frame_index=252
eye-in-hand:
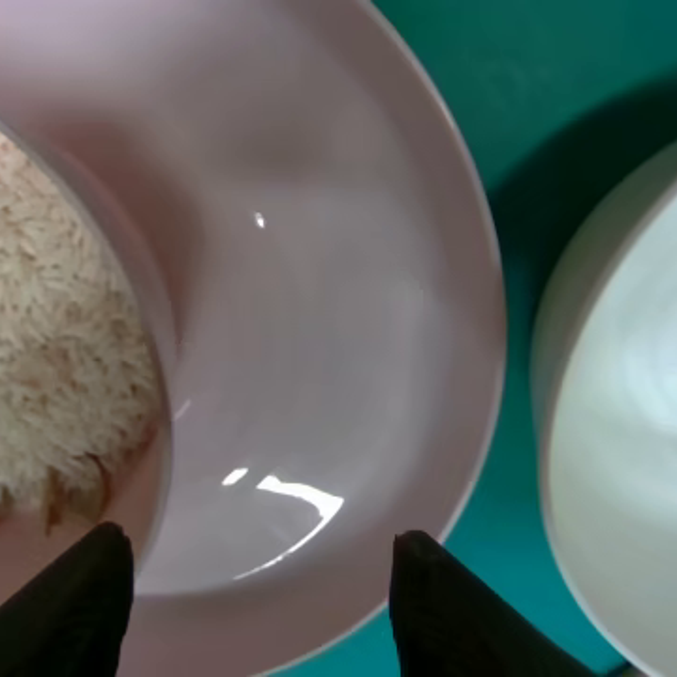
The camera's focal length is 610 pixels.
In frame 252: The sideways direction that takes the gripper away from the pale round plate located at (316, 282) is left.
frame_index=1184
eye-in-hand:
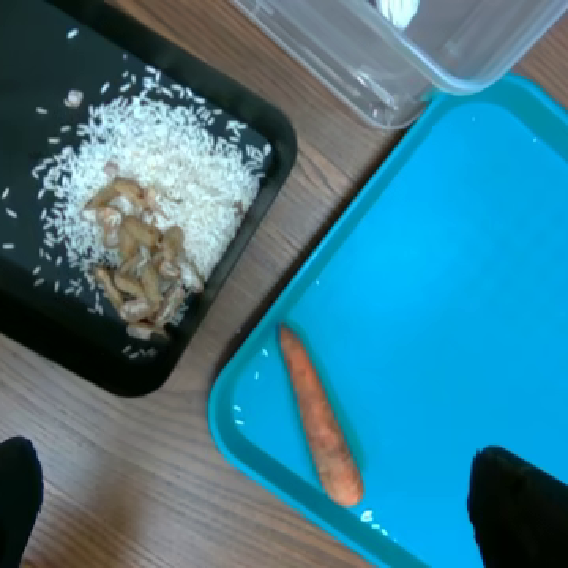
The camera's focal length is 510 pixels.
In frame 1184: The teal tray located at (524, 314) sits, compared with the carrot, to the right in the photo.
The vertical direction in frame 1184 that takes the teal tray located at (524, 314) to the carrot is down.
